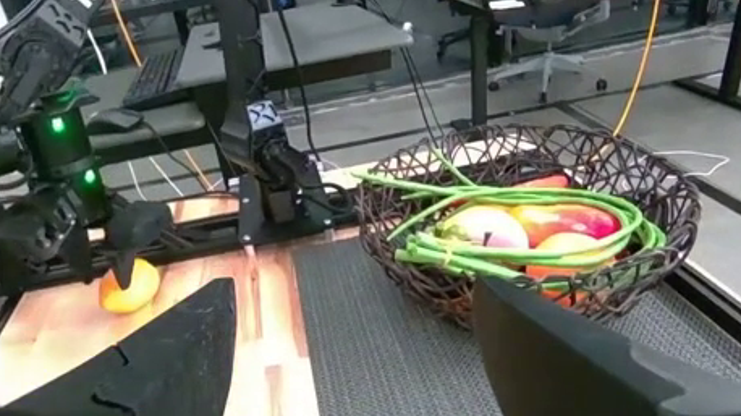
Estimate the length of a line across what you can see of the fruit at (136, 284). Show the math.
True span ≈ 7.2 cm
Endpoints: (101, 301), (159, 274)
Apparent span = √((159 − 101)² + (301 − 274)²) = 64 px
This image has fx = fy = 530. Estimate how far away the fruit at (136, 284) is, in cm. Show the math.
Depth = focal length × true span ÷ apparent span = 530 × 7.2 ÷ 64 = 59.6 cm
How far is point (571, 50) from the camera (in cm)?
368.9
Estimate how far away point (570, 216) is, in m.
0.523
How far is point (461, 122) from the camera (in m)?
3.081
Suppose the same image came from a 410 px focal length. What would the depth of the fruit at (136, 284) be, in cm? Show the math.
Depth = focal length × true span ÷ apparent span = 410 × 7.2 ÷ 64 = 46.1 cm
